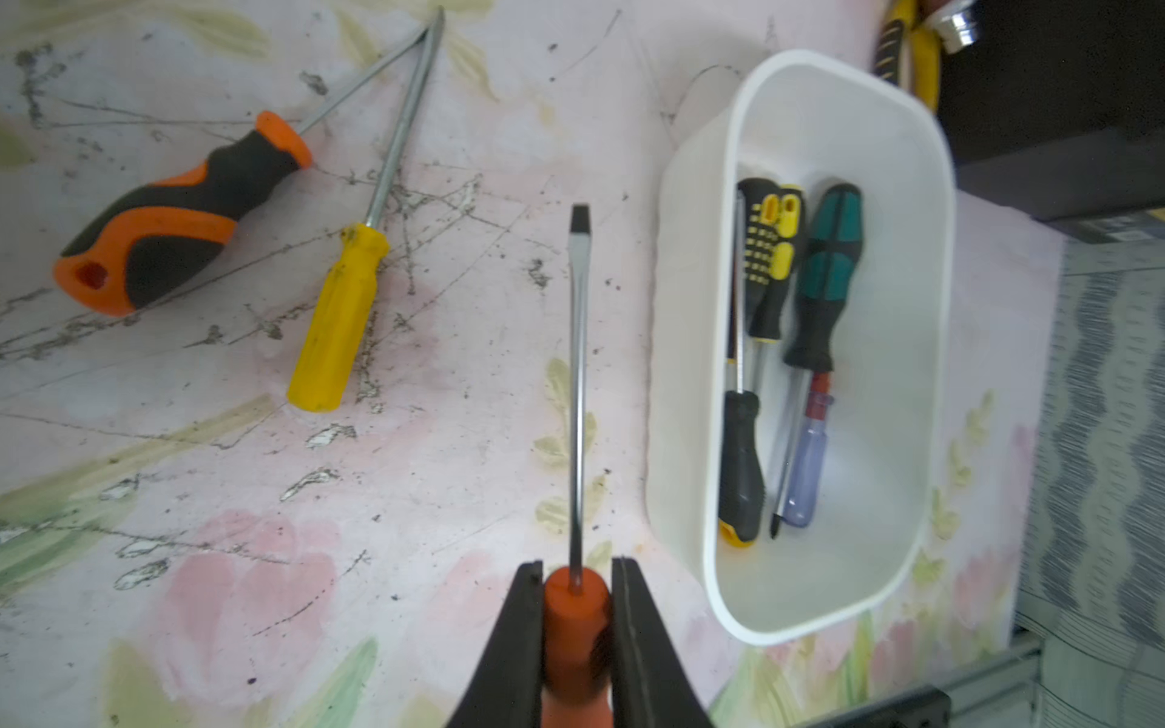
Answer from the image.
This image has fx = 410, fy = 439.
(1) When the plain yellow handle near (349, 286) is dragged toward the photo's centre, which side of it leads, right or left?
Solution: right
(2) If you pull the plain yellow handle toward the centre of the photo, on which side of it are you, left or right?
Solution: right
